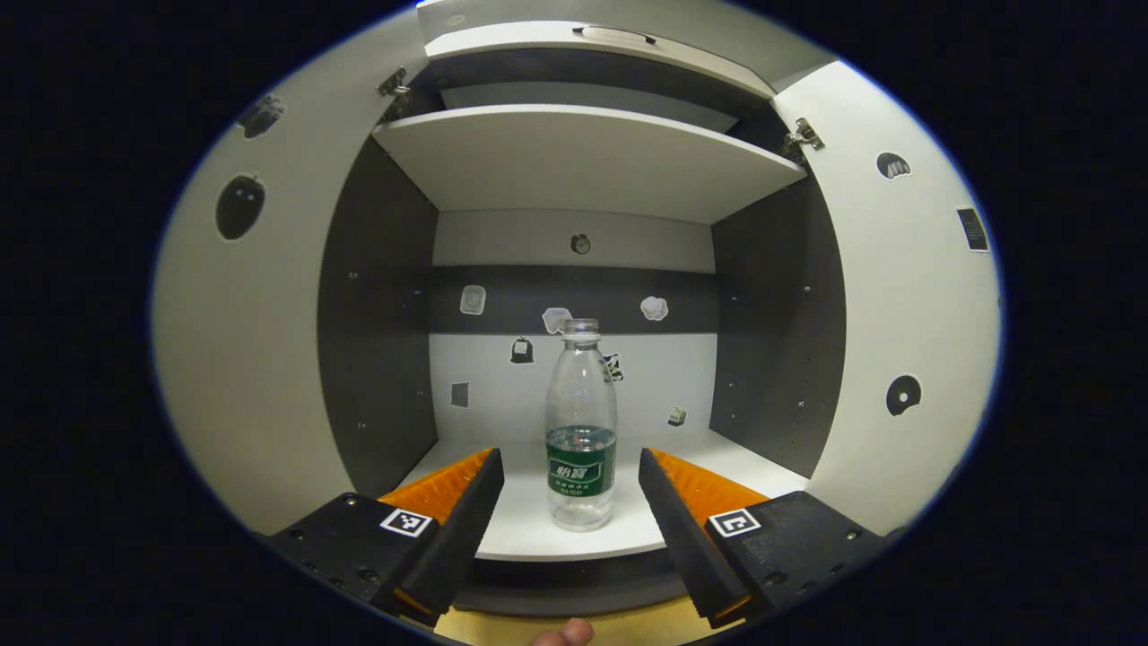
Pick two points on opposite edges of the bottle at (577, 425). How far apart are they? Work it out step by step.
True size ≈ 5.9 cm
Opposite edges: (544, 425), (616, 425)
Size in the image = 616 − 544 = 72 px
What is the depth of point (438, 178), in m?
0.306
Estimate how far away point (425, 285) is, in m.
0.390
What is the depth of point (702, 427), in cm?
47.8
